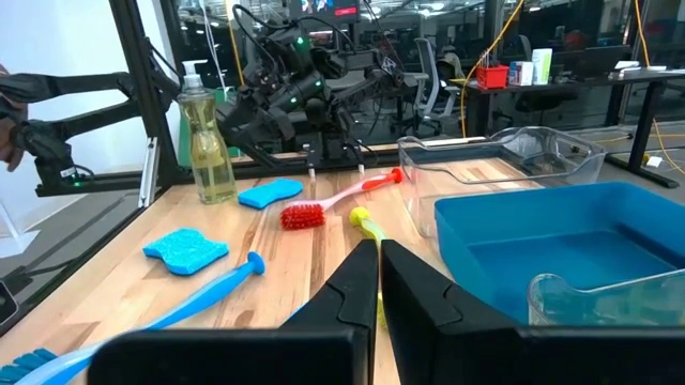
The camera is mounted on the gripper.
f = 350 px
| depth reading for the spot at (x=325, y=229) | 52 cm |
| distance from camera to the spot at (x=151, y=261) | 47 cm |
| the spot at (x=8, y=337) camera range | 35 cm |
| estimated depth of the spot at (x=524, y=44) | 307 cm |
